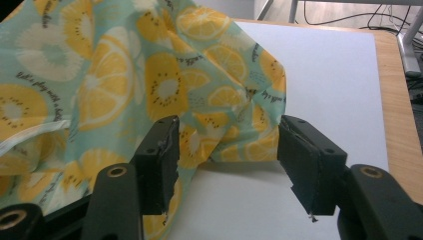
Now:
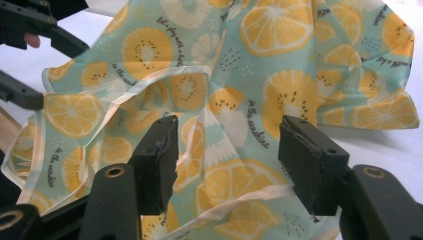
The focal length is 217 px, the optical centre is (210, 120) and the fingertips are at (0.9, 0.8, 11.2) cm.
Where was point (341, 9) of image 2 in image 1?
[223, 48]
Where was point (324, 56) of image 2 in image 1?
[207, 99]
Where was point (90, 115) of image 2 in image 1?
out of view
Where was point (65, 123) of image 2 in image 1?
out of view
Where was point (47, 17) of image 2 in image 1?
out of view
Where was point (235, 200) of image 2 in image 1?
out of view
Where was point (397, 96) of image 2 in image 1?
[276, 132]
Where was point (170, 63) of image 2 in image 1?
[44, 118]
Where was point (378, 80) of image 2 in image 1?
[265, 114]
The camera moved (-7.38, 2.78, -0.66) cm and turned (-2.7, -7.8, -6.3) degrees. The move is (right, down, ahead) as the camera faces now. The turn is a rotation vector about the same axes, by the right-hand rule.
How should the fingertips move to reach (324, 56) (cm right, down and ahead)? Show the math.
In image 1: (207, 99)
Lens distortion: small
Without the rotation = (207, 99) rotated by (2.7, 7.8, 6.3) degrees = (240, 90)
Shift in x = 240 - 324 = -84 px
Pixels from centre = 240 - 210 = 30 px
Depth = (focal length · move right - pixels from centre · move ahead) / shift = (217 · (-7.38) - 30 · (-0.66)) / (-84) = (-1601.46 - (-19.8)) / (-84) = -1581.66 / (-84) = 18.8 cm
Right of the camera = (x - centre x) · depth / focal length = (324 - 210) · 18.8 / 217 = 9.9 cm
Down from the camera = (y - centre y) · depth / focal length = (56 - 120) · 18.8 / 217 = -5.5 cm
From the fingertips = (right, down, depth) - fingertips = (9.9, -5.5, 18.8) - (0.9, 0.8, 11.2) = (9.0, -6.3, 7.6) cm
Between the fingers? no
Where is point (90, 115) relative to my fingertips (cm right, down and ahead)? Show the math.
In image 1: out of view, so can't triangulate
Estimated depth ≈ 19.5 cm
Right of the camera = (x - centre x) · depth / focal length = (90 - 210) · 19.5 / 217 = -10.8 cm
Down from the camera = (y - centre y) · depth / focal length = (115 - 120) · 19.5 / 217 = -0.4 cm
From the fingertips = (right, down, depth) - fingertips = (-10.8, -0.4, 19.5) - (0.9, 0.8, 11.2) = (-11.7, -1.2, 8.3) cm
Between the fingers? no
